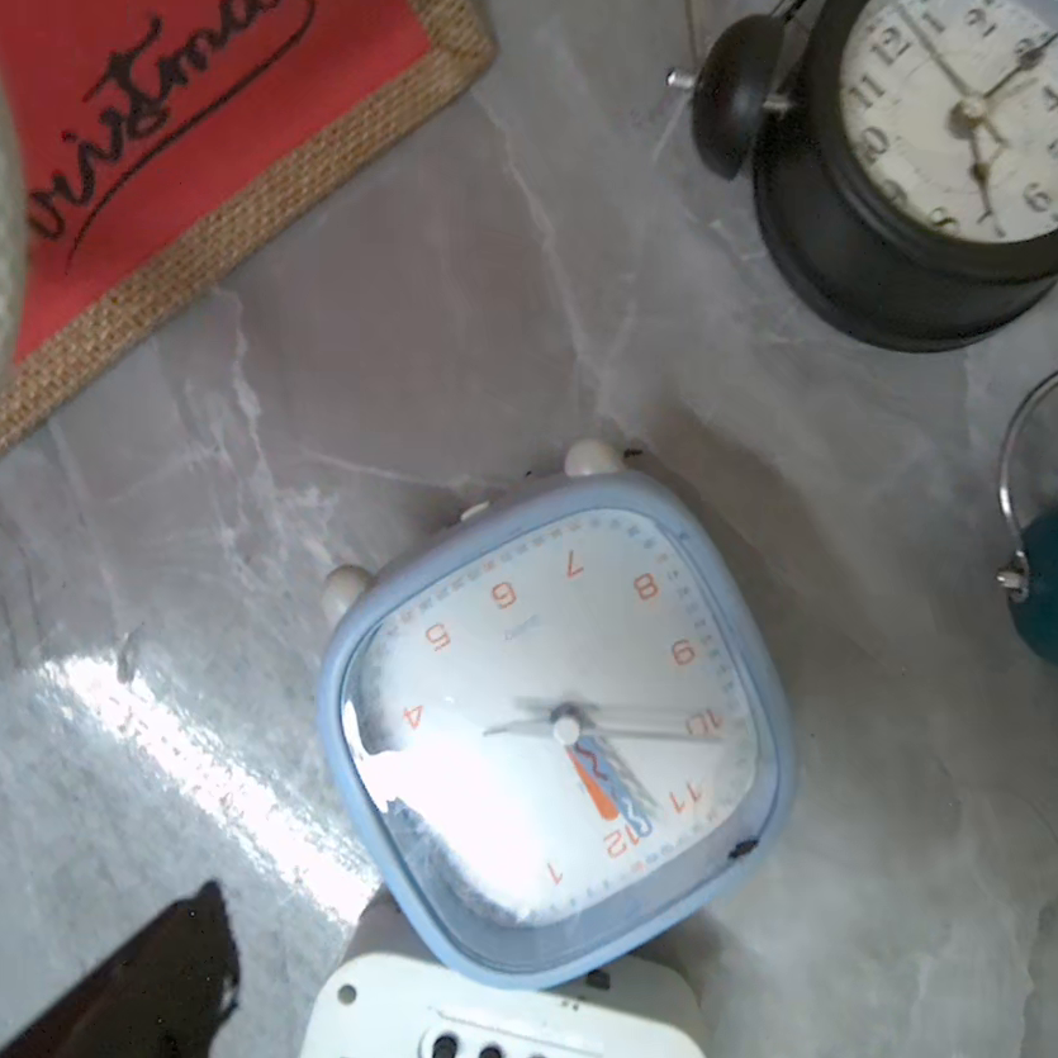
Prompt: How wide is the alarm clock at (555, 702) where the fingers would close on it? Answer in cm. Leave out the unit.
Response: 9.2

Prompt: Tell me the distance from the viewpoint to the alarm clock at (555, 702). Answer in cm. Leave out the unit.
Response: 18.7

